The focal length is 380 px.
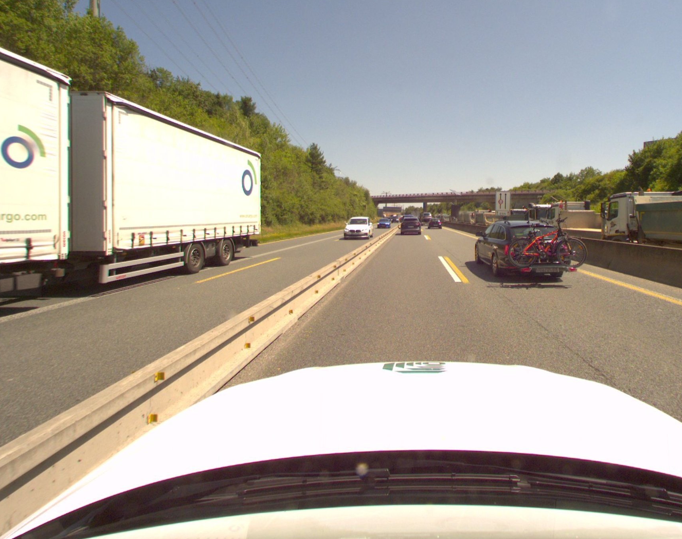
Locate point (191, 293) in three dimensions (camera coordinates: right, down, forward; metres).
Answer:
(-2.96, 0.42, 8.72)

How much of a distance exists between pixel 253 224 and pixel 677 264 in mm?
13343

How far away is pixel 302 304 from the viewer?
6.53m

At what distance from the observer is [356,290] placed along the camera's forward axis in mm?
8199

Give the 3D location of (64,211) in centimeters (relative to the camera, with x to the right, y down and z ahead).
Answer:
(-464, -105, 751)

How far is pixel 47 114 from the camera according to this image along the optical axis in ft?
23.1

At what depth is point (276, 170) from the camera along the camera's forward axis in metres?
48.1

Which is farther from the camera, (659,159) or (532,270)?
(659,159)

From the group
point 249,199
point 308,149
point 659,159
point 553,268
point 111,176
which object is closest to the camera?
point 553,268

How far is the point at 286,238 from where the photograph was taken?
1196 inches

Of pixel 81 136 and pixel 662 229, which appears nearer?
pixel 81 136

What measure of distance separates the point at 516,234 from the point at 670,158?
56.4 m

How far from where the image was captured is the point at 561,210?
23.3 m

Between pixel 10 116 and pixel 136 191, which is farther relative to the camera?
pixel 136 191

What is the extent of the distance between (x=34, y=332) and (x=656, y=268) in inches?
468

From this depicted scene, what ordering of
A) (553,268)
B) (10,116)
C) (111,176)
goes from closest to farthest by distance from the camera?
1. (10,116)
2. (553,268)
3. (111,176)

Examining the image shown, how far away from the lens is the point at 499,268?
888 centimetres

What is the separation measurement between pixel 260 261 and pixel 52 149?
7.88m

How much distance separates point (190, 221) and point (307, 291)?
19.0 ft

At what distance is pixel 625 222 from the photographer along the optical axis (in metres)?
13.8

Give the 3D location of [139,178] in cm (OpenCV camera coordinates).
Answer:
(-435, -205, 929)

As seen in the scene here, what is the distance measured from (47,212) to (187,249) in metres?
5.19

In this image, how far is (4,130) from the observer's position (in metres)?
6.41
